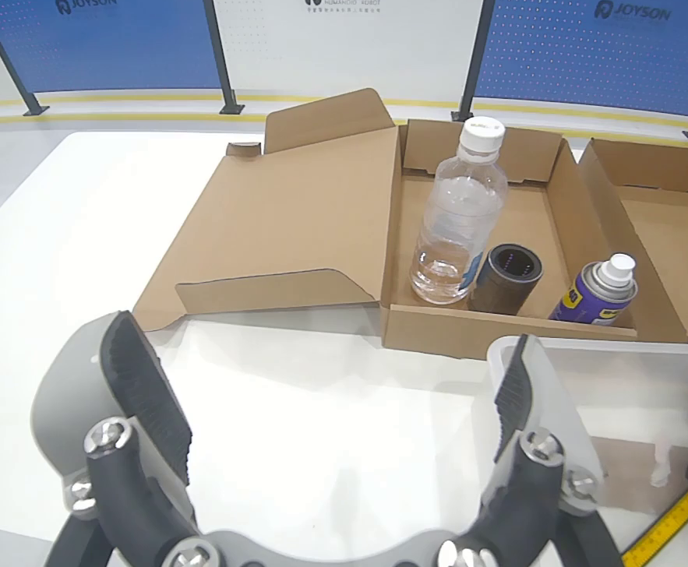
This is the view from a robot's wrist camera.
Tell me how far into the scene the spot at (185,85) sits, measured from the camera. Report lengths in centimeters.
Approximately 246 centimetres.

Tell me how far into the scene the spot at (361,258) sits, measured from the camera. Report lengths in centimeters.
Approximately 36 centimetres.

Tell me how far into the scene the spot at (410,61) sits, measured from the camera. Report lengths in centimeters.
Approximately 225 centimetres.

